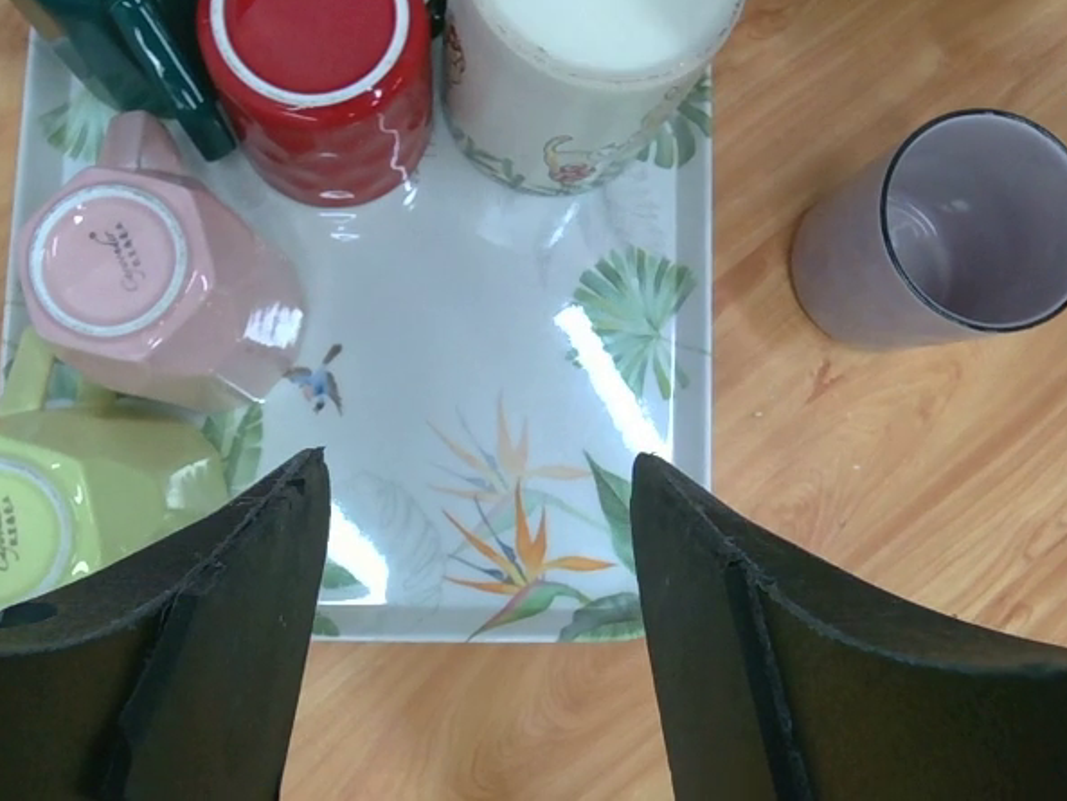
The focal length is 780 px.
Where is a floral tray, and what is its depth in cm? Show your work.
Pixel: (511, 306)
Opposite edges: (449, 137), (449, 639)
Size in the image = 639 − 137 = 502 px
True size ≈ 22.7 cm
Depth = focal length × true size / size in the image = 780 × 22.7 / 502 = 35.3 cm
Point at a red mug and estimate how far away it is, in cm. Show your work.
Pixel: (315, 18)
Opposite edges: (201, 52), (430, 81)
Size in the image = √((430 − 201)² + (81 − 52)²) = 231 px
True size ≈ 8.1 cm
Depth = focal length × true size / size in the image = 780 × 8.1 / 231 = 27.4 cm
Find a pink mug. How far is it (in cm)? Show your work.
Pixel: (166, 310)
Opposite edges: (72, 366), (235, 214)
Size in the image = √((235 − 72)² + (366 − 214)²) = 223 px
True size ≈ 7.1 cm
Depth = focal length × true size / size in the image = 780 × 7.1 / 223 = 24.8 cm
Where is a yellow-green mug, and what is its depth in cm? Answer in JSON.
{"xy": [76, 481], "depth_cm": 23.3}
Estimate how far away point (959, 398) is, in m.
0.38
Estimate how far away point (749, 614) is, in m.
0.09
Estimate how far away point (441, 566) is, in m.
0.35
